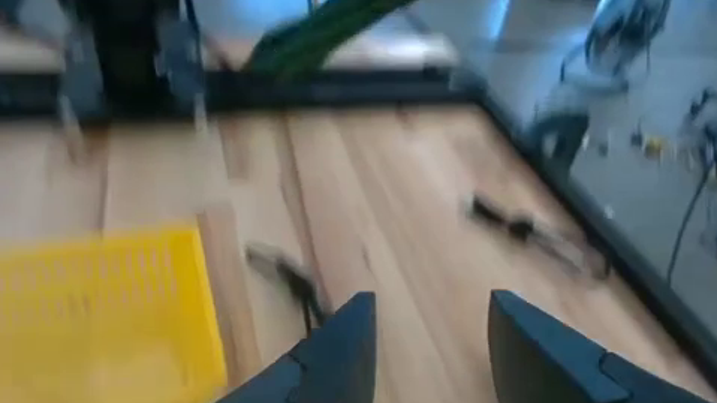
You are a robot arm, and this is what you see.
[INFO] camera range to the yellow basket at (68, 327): 28.8 cm
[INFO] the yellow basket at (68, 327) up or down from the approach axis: down
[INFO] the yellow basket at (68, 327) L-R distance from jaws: 20.4 cm left
